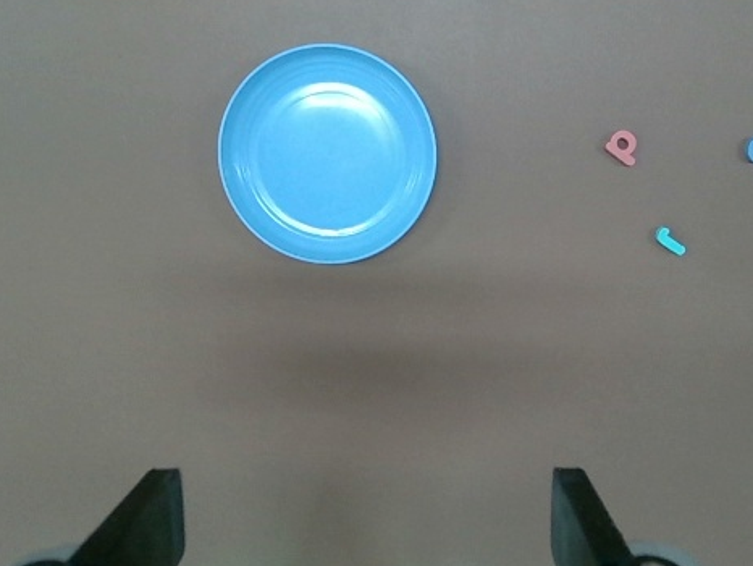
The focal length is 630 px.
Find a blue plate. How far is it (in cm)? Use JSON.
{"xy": [327, 141], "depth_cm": 58.3}
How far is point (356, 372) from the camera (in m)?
0.63
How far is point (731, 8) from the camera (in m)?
0.56
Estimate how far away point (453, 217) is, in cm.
60.2
